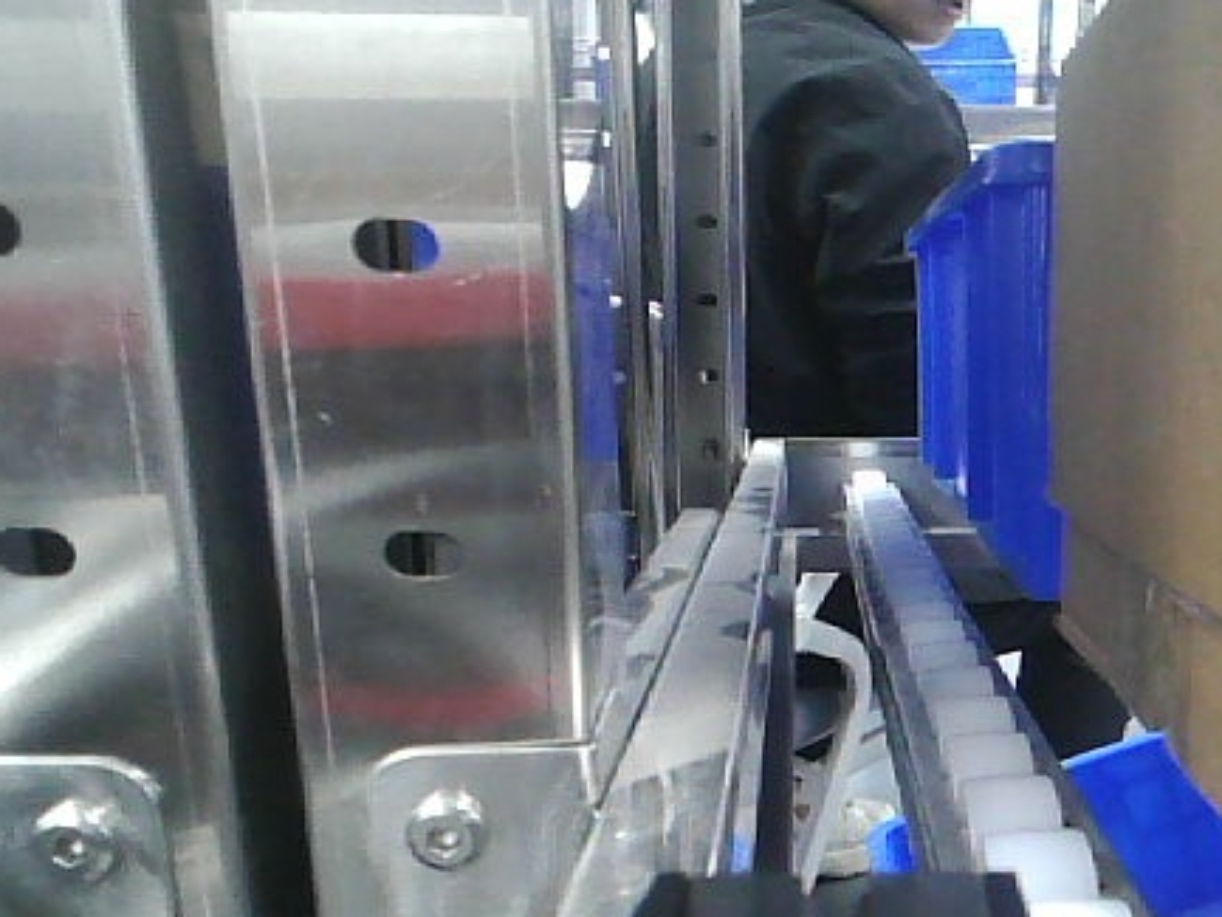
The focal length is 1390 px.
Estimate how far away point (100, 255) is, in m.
0.213
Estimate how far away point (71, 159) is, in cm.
20.9
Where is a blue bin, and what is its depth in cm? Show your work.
Location: (983, 244)
Edge pixels: (979, 160), (988, 541)
Size in the image = sqrt((988 - 979)**2 + (541 - 160)**2) = 381 px
Actual size ~ 16.7 cm
Distance = focal length * actual size / size in the image = 1390 * 16.7 / 381 = 60.9 cm
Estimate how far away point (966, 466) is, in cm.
69.6
